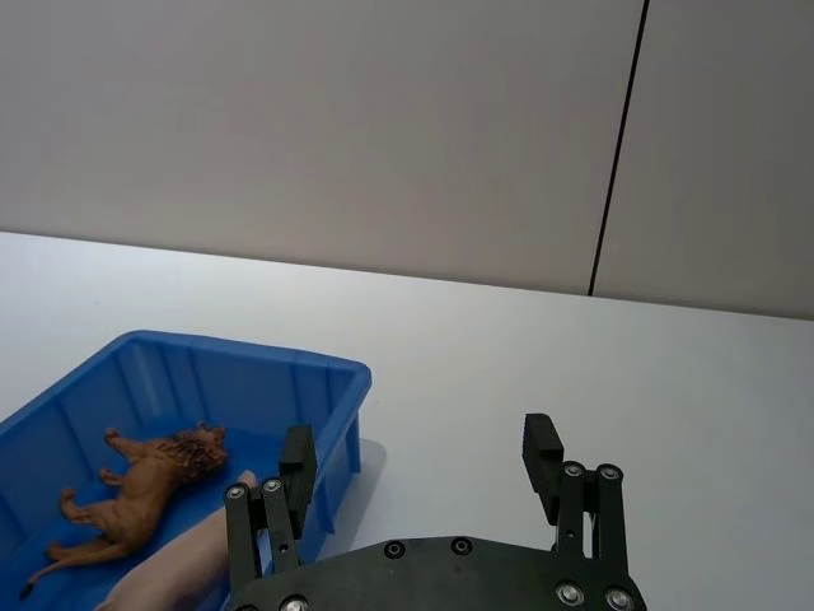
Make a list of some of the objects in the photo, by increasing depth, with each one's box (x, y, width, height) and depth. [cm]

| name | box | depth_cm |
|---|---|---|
| brown lion figurine | [20, 423, 208, 175] | 28.8 |
| blue plastic bin | [0, 331, 371, 280] | 34.8 |

